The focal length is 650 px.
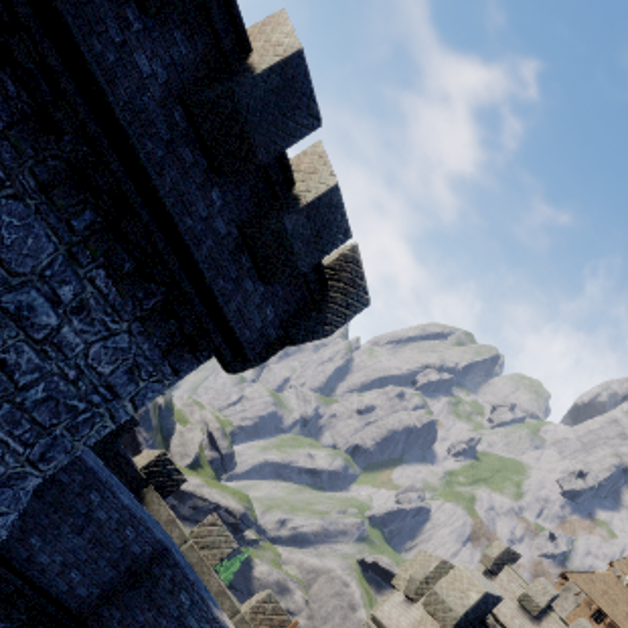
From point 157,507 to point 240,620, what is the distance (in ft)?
14.2

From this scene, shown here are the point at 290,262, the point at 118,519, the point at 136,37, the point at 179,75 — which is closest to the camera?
the point at 136,37

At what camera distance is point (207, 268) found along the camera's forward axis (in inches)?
429

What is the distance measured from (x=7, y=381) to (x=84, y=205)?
317 centimetres

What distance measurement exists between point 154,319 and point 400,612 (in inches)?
689

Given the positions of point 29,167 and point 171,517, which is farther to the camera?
point 171,517

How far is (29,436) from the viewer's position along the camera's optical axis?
11359 millimetres

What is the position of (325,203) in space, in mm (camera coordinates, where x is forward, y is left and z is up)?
(10923, -204, 1894)

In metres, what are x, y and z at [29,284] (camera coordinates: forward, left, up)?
(9.71, 4.17, 0.46)

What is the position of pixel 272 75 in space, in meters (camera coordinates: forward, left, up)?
(8.89, 0.56, 3.31)

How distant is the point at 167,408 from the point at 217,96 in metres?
70.2

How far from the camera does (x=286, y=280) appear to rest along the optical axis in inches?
482

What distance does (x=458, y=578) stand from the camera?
71.0 ft

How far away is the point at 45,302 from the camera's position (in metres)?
10.0

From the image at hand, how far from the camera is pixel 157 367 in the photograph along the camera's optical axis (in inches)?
481

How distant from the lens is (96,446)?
19645mm

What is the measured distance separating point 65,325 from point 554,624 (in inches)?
1472

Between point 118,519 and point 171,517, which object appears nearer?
point 118,519

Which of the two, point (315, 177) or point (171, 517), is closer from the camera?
point (315, 177)

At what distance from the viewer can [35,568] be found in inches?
601

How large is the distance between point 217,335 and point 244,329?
52 cm

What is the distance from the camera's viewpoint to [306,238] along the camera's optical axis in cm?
1113

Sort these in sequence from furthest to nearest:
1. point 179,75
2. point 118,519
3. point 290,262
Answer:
point 118,519, point 290,262, point 179,75
